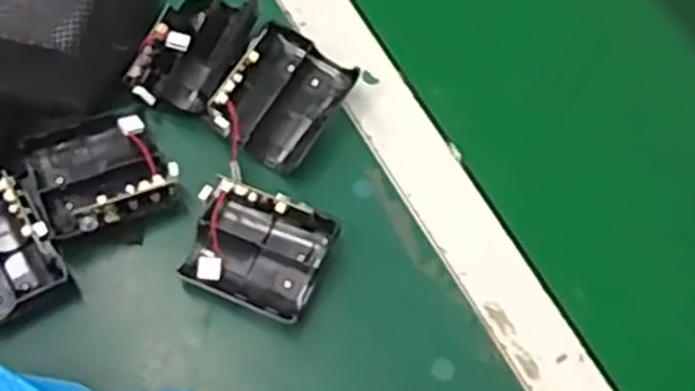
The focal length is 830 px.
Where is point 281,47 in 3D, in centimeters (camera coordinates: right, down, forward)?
(-4.3, -9.4, 53.7)

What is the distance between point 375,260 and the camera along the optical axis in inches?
19.93

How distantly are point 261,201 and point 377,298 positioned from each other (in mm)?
91

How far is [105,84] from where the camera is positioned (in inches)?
19.64

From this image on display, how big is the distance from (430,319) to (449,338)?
0.051 ft

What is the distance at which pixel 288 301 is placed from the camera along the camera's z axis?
18.98 inches

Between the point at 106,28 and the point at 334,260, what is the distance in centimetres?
19.8

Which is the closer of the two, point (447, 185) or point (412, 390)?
point (412, 390)

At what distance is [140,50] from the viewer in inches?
20.40

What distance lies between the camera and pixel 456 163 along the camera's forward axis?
542 mm

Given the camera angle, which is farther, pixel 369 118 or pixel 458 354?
pixel 369 118

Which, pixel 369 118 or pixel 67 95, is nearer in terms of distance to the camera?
pixel 67 95

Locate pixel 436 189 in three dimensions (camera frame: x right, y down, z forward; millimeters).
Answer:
(55, -3, 529)

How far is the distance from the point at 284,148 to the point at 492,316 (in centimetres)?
16.0

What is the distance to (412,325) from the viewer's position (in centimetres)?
49.3

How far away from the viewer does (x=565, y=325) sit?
0.501 metres

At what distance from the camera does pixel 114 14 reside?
1.670 feet

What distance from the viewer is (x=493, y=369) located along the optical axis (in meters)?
0.482

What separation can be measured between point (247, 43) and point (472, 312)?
0.212 metres

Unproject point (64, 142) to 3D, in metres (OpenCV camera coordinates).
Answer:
(-0.173, -0.033, 0.498)

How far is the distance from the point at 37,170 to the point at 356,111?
20.2 centimetres
